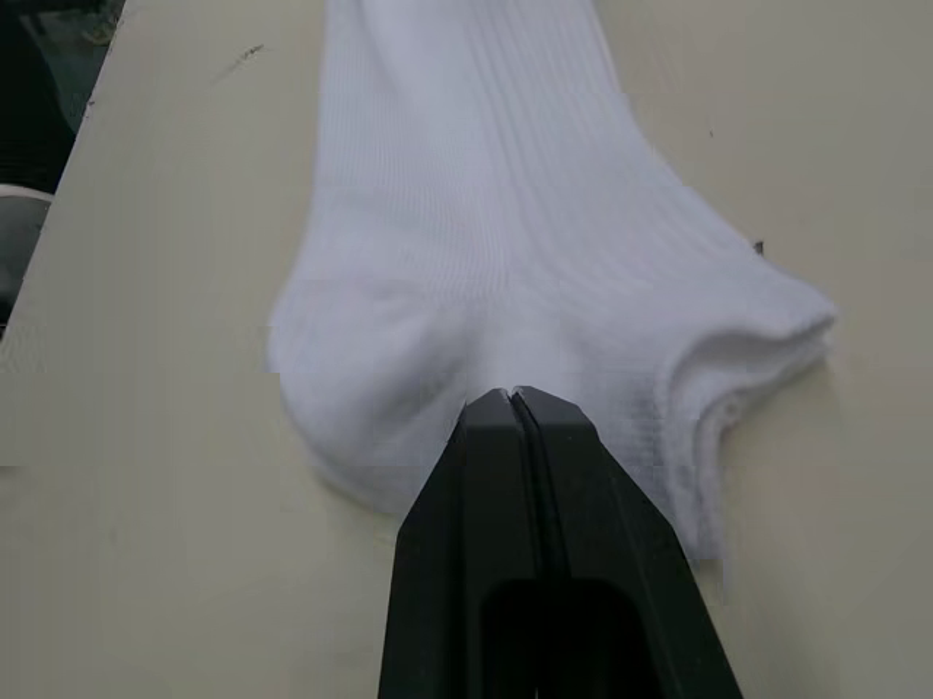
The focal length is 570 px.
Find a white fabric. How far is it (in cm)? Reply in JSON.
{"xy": [503, 239], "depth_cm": 12.3}
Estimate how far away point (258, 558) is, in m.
0.096
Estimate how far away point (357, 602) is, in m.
0.092
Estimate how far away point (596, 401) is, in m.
0.097
